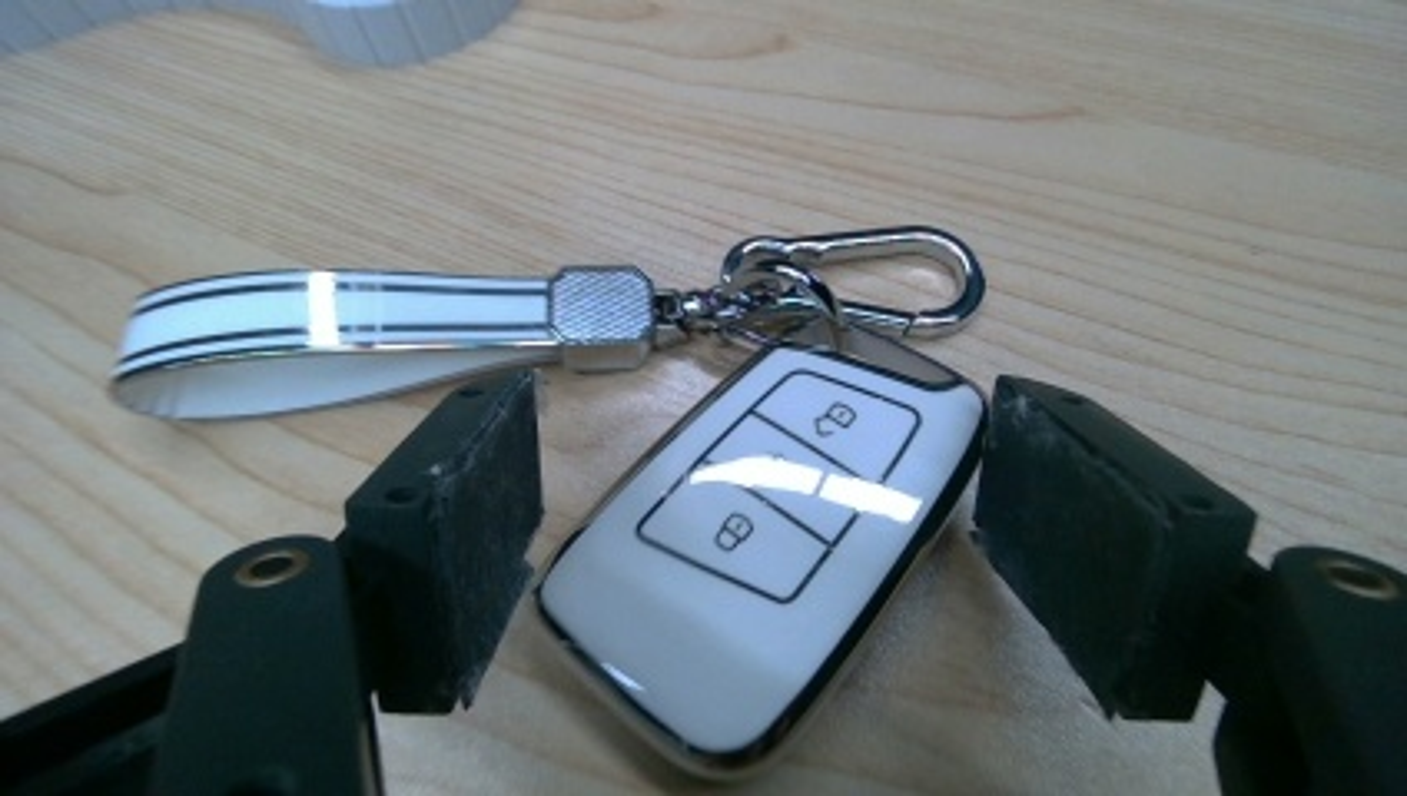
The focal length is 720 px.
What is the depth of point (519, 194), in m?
0.147
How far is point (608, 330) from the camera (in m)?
0.120
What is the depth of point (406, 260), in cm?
14.2
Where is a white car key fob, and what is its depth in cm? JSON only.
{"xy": [715, 588], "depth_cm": 9.3}
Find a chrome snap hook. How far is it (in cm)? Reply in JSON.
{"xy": [920, 240], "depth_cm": 13.3}
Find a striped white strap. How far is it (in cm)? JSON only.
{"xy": [280, 339], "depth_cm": 11.5}
